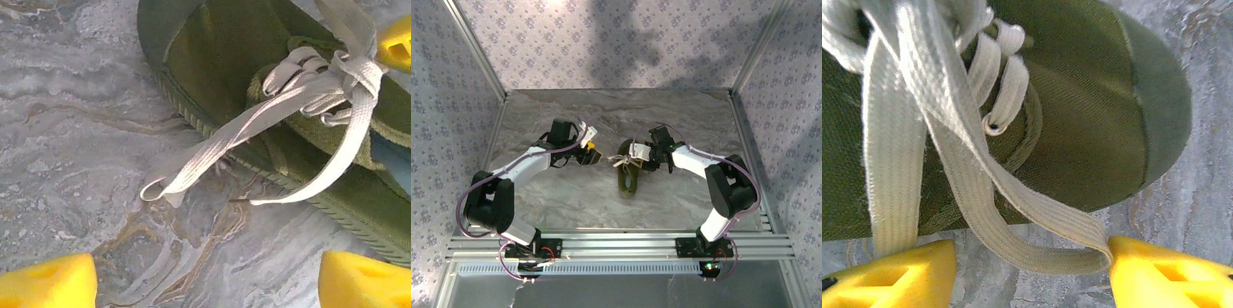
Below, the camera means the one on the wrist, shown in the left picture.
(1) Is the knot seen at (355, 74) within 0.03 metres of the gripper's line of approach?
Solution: no
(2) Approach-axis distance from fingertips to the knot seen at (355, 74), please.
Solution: 8.9 centimetres
